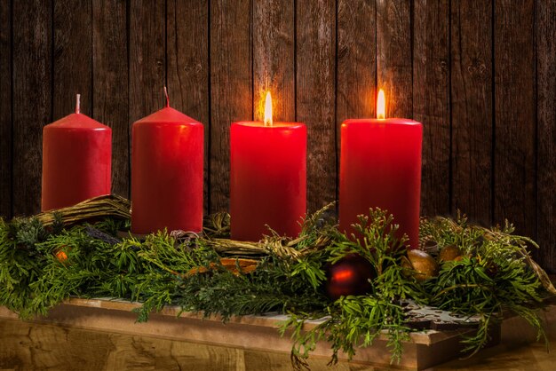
**If I'm looking through this camera, how far away is the candle flame seen at [268, 110]?
(a) 18.9 cm
(b) 32.7 cm
(c) 98.1 cm
(d) 56.7 cm**
c

**Range to the red glass ornament ball seen at [349, 277]?
(a) 25.9 cm
(b) 46.5 cm
(c) 83.4 cm**
c

**Estimate the distance between the camera and the red candle seen at [380, 171].
(a) 50.6 cm
(b) 91.8 cm**
b

**Could you estimate how far the point at [140, 281] is from the camera?
(a) 46.7 cm
(b) 89.3 cm
(c) 170.8 cm
(d) 24.4 cm**
b

**is the camera less than 57 cm away from the point at [423, 267]
(a) No
(b) Yes**
a

**For this image, determine the depth of the point at [170, 124].
(a) 98.7 cm
(b) 342.7 cm
(c) 184.0 cm**
a

